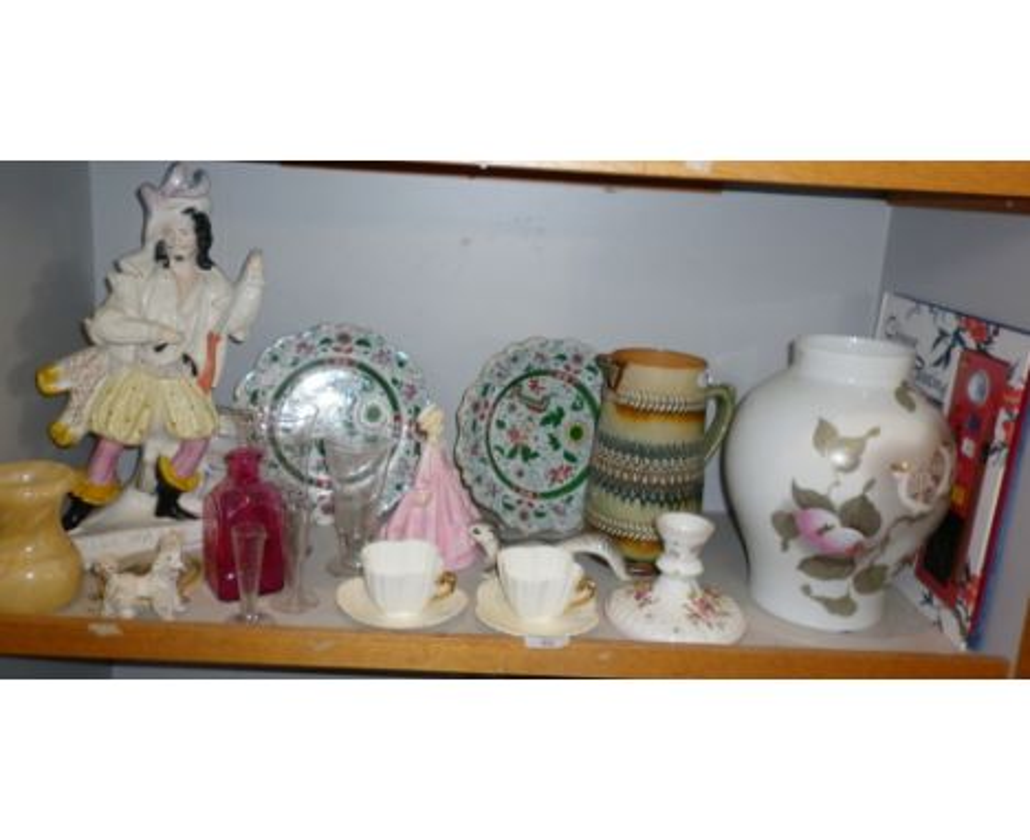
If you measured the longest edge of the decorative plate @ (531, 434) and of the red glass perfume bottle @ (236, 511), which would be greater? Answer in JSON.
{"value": "decorative plate"}
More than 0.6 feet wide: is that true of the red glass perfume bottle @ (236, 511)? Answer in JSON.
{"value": false}
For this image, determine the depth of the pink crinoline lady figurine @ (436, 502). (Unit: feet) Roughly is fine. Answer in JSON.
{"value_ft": 5}
